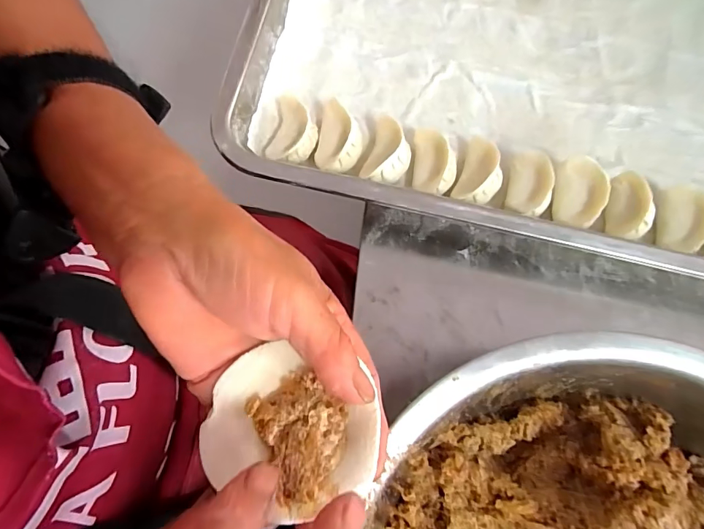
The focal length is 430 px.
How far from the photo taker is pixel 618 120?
0.336 metres

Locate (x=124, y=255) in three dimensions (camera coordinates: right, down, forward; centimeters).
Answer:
(-8.9, -0.4, 17.0)

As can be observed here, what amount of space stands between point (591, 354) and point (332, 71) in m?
0.275

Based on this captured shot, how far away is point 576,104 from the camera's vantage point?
1.120 feet

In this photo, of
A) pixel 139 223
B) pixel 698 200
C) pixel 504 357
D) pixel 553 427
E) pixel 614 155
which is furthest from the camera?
pixel 614 155

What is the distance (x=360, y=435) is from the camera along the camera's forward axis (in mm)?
174

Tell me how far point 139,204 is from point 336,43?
0.256m

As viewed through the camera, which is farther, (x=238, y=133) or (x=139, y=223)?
(x=238, y=133)

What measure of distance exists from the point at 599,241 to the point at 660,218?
0.262 ft

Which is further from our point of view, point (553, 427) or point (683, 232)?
point (683, 232)

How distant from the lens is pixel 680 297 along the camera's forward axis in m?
0.311

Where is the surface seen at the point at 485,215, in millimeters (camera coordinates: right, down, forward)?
(83, -30, 272)

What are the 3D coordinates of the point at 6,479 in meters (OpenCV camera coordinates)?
(-0.129, 0.081, 0.163)

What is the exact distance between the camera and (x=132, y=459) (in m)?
0.241

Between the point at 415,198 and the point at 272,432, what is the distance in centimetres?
16.5

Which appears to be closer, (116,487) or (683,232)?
(116,487)

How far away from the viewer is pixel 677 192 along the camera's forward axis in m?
0.308

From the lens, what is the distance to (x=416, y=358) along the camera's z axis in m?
0.304

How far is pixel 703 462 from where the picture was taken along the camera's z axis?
0.253 metres

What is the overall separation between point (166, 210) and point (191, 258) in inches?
0.88

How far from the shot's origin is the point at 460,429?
261 mm

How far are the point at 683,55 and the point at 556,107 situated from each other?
11.5 cm

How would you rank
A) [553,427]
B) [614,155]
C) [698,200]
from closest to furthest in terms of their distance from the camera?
[553,427], [698,200], [614,155]
